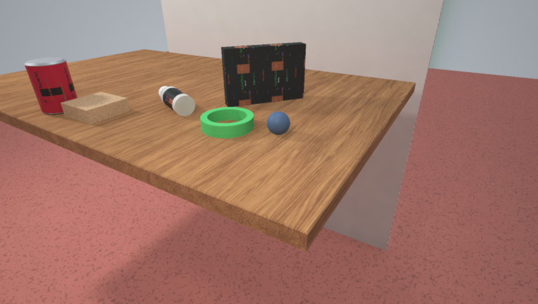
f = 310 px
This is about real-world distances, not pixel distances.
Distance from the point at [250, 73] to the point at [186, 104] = 0.157 m
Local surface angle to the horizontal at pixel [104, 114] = 90°
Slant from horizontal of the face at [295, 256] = 0°
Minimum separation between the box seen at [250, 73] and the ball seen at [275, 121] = 0.156 m
